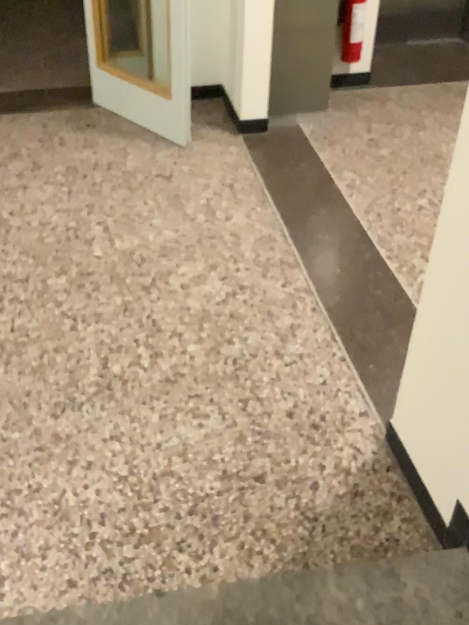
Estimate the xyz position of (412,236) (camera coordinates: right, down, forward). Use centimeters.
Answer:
(91, -39, 405)

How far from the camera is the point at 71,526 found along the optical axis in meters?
2.56

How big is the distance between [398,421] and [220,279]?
48.6 inches

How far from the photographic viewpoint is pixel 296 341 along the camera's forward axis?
335 centimetres

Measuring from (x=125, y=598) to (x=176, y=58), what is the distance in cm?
348

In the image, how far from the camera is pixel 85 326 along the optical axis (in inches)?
134

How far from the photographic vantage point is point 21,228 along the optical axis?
4.03 metres

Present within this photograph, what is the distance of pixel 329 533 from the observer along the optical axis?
2.55 m

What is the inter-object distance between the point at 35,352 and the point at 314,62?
2677mm

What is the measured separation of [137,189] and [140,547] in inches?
94.7

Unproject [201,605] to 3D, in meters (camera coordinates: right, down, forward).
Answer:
(-0.09, 0.84, 2.21)

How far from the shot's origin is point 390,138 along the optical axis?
5.04m

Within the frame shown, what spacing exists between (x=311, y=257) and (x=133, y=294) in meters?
0.90

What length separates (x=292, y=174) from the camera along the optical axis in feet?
14.9

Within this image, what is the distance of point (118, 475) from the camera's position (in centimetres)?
274

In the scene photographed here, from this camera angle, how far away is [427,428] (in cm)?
256

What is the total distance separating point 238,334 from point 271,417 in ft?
1.71

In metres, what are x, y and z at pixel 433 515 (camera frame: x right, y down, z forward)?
(0.65, 0.66, 2.57)
